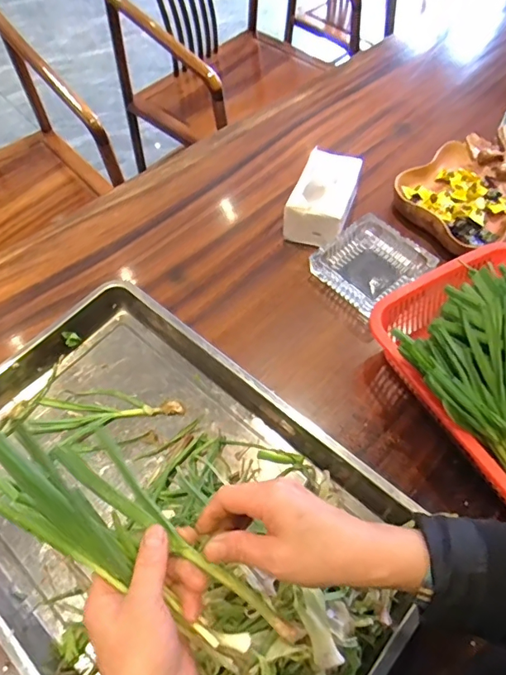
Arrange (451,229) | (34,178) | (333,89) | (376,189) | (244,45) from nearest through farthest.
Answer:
1. (451,229)
2. (376,189)
3. (333,89)
4. (34,178)
5. (244,45)

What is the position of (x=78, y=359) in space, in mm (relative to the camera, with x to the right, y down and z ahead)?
(-263, 33, 724)

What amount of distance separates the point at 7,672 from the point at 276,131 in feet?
3.203

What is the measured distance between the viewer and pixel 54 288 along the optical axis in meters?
0.808

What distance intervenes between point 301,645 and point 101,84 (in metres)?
2.396

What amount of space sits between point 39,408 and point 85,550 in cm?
40.7

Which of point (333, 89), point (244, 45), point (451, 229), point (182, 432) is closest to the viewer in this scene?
point (182, 432)

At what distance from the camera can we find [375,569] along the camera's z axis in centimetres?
31.2

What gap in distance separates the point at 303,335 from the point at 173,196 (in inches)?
15.11

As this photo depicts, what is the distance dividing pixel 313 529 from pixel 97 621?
14.6 cm

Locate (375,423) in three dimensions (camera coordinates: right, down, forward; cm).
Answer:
(16.8, 11.8, 65.8)

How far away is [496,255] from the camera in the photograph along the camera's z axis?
697mm

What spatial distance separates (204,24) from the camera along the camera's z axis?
62.63 inches

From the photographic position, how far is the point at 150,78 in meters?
2.480

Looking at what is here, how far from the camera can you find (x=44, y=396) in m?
0.686

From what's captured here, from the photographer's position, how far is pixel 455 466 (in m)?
0.627

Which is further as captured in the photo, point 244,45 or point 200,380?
point 244,45

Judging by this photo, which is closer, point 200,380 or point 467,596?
point 467,596

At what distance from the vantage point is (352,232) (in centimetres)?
82.4

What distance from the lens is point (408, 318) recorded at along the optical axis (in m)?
0.700

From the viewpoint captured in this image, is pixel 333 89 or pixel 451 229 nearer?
pixel 451 229

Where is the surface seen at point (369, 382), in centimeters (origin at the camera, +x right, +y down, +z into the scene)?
(16.7, 6.5, 69.3)

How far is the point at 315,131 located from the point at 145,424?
69.6 centimetres
